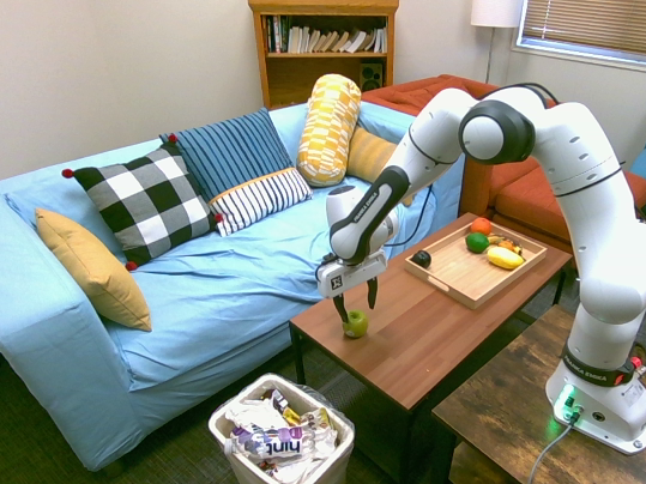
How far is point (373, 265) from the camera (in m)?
1.232
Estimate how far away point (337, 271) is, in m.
1.161
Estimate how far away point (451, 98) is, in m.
0.837
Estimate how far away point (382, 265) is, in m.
1.254
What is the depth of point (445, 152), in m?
0.884
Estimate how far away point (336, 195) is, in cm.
109.0
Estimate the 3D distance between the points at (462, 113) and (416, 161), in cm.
12.2
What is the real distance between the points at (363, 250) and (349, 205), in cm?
14.3
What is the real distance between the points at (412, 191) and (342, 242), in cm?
18.9
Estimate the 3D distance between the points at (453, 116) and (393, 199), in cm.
19.0
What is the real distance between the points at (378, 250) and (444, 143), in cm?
41.2
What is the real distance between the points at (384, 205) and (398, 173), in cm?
7.1
